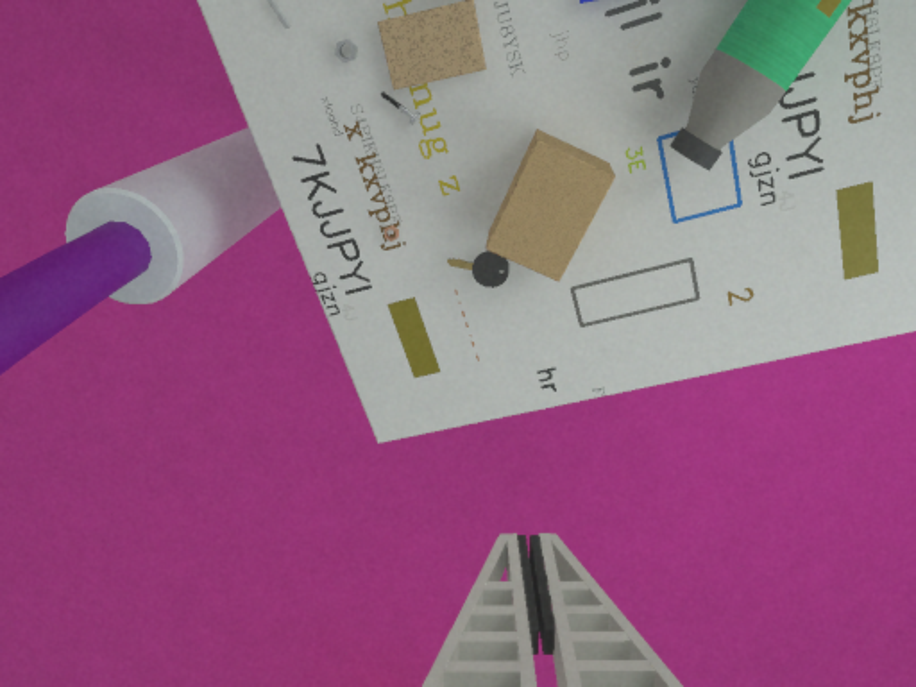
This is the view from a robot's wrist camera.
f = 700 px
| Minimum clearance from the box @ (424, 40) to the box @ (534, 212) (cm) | 5 |
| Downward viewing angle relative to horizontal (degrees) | 64 |
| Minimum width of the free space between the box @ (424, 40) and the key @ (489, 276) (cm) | 12 |
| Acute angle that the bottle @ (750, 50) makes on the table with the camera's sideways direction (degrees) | 62 |
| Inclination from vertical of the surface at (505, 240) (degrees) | 90 |
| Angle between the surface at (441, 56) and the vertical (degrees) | 90 |
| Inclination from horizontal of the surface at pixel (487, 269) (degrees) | 0 |
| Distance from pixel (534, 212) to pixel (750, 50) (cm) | 15 |
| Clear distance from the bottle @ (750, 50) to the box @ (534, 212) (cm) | 4 |
